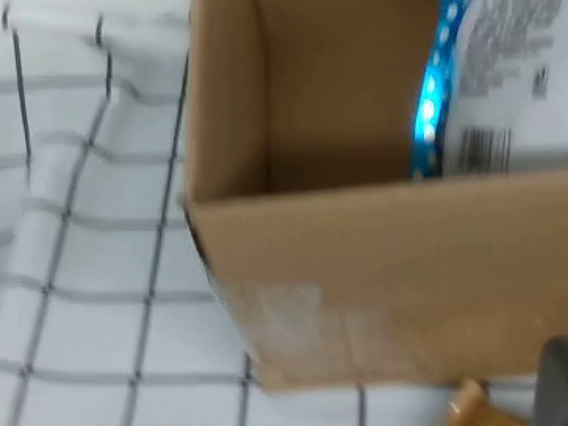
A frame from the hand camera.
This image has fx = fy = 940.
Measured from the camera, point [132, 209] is 19.3 in away.
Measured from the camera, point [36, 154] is 19.7 in away.
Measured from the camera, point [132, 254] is 18.7 in away.
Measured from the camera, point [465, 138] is 14.5 in away.
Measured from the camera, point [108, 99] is 20.2 in away.
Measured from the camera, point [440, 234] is 11.6 in away.
